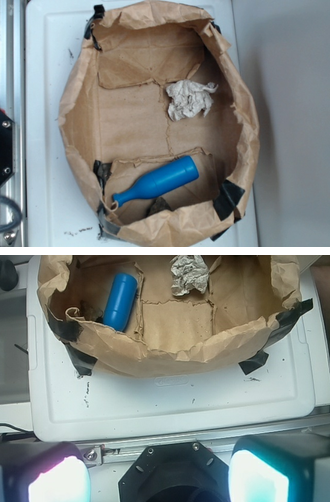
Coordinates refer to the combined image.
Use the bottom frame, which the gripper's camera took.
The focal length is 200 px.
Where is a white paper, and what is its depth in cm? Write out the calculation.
Position in the image: (188, 273)
Edge pixels: (170, 269), (206, 265)
Size in pixels = √((206 - 170)² + (269 - 265)²) = 36 px
Real size ≈ 4.8 cm
Depth = focal length × real size / size in pixels = 200 × 4.8 / 36 = 26.7 cm
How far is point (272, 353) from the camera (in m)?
0.28
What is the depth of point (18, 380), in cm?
28.9
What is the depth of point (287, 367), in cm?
27.6
